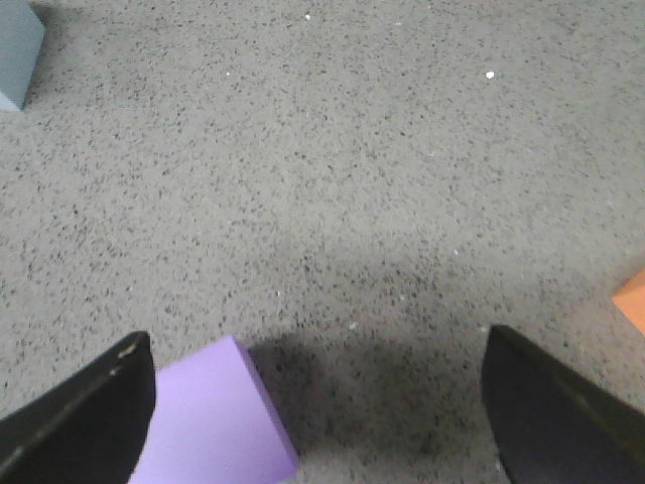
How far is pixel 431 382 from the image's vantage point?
0.256 metres

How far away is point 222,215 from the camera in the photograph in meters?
0.281

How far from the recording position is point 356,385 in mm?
254

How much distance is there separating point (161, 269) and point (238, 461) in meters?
0.119

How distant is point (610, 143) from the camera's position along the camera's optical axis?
30.5cm

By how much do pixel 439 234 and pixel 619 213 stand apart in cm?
10.7

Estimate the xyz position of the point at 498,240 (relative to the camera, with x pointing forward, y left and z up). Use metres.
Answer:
(0.282, -0.101, -0.006)

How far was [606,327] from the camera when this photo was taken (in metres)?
0.269

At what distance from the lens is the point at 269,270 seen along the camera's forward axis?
0.890 ft

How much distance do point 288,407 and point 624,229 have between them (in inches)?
8.42

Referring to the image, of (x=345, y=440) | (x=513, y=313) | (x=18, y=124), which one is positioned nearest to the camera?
(x=345, y=440)

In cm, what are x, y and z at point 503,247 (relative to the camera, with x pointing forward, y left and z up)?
(28.1, -10.4, -1.0)

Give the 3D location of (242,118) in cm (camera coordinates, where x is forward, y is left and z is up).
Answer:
(30.1, 4.7, 6.8)

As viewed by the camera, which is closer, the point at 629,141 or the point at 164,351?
the point at 164,351

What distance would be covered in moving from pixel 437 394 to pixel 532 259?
93 millimetres

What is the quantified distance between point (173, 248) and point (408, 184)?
139 mm

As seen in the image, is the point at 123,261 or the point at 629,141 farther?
the point at 629,141

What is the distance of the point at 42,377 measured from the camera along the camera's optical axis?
25.0cm

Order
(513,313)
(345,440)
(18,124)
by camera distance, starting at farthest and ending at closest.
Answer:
1. (18,124)
2. (513,313)
3. (345,440)

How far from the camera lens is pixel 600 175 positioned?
0.298m

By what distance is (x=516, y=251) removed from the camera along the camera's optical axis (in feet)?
0.921

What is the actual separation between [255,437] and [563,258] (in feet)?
0.642

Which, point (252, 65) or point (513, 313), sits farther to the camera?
point (252, 65)
